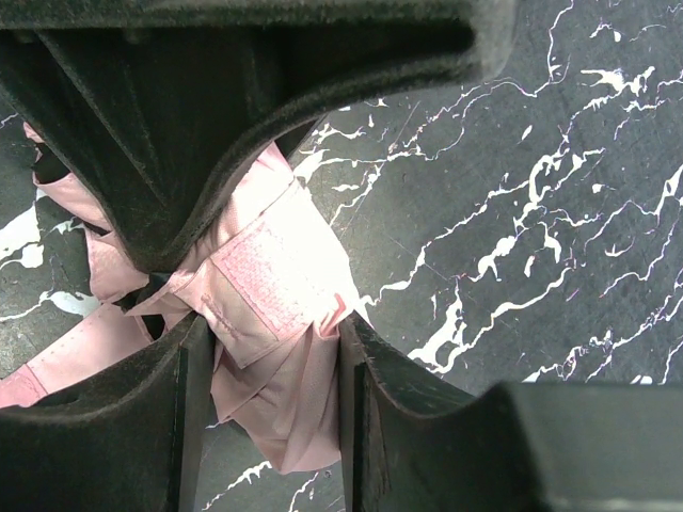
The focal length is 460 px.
(1) I want to know how far point column 470, row 340 is from the camera.
Solution: 23.1 cm
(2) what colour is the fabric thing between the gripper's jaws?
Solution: it's light pink.
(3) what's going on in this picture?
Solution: a black gripper has its jaws around a bunched-up pink fabric item with a strap, over a dark marble-patterned surface with white veins.
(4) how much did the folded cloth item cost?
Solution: can't tell from the photo
